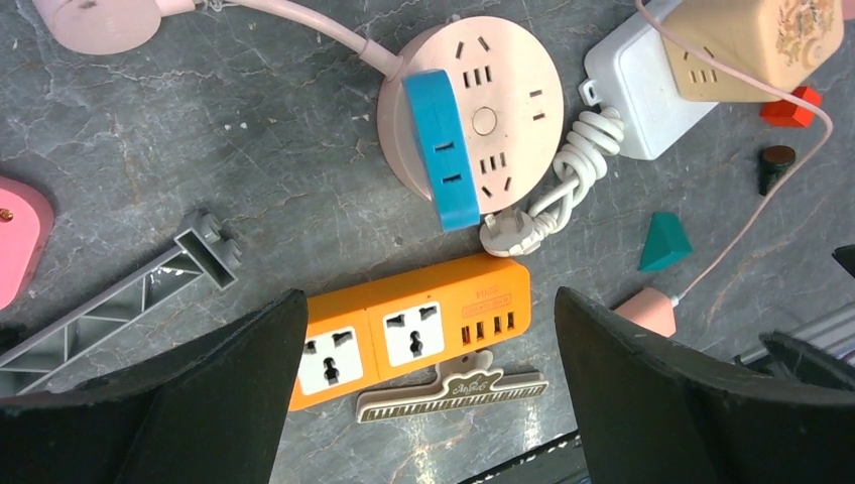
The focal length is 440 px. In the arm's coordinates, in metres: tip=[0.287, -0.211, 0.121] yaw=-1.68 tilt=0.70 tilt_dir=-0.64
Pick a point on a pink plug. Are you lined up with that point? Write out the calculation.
Pink plug: at (25, 207)
Spot straight below the gripper: (353, 224)
Error right in the picture ~ -0.137 m
Error up in the picture ~ 0.026 m
Picture right, in the arm's axes = (cos(yaw), sin(yaw)) = (cos(-1.68), sin(-1.68)) = (-0.109, -0.994)
Picture up, in the arm's axes = (-sin(yaw), cos(yaw)) = (0.994, -0.109)
Move = error right * picture right + error up * picture up = -0.137 * (-0.109, -0.994) + 0.026 * (0.994, -0.109) = (0.041, 0.133) m
Target = tip + move = (0.287, -0.211) + (0.041, 0.133) = (0.328, -0.078) m
Distance to move = sqrt(0.041**2 + 0.133**2) = 0.139 m
Lined up (within 0.02 m)? 0.139 >= 0.02, so no
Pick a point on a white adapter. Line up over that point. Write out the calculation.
White adapter: at (630, 85)
Spot straight below the gripper: (353, 224)
Error right in the picture ~ 0.161 m
Error up in the picture ~ 0.076 m
Picture right, in the arm's axes = (cos(yaw), sin(yaw)) = (cos(-1.68), sin(-1.68)) = (-0.109, -0.994)
Picture up, in the arm's axes = (-sin(yaw), cos(yaw)) = (0.994, -0.109)
Move = error right * picture right + error up * picture up = 0.161 * (-0.109, -0.994) + 0.076 * (0.994, -0.109) = (0.058, -0.168) m
Target = tip + move = (0.287, -0.211) + (0.058, -0.168) = (0.345, -0.379) m
Distance to move = sqrt(0.058**2 + (-0.168)**2) = 0.178 m
Already lined up (within 0.02 m)? 0.178 >= 0.02, so no
